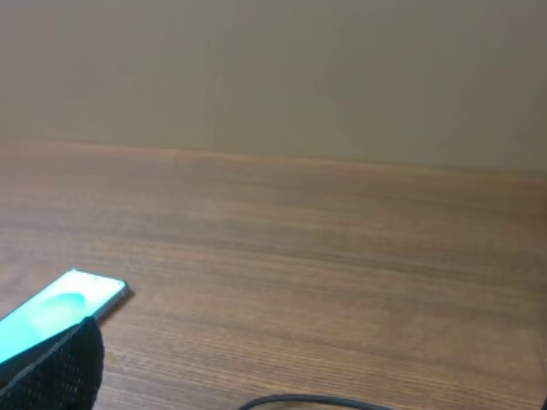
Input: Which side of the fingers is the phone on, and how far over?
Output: left: 8.0 inches
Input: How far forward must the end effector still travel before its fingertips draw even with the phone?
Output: around 9.2 inches
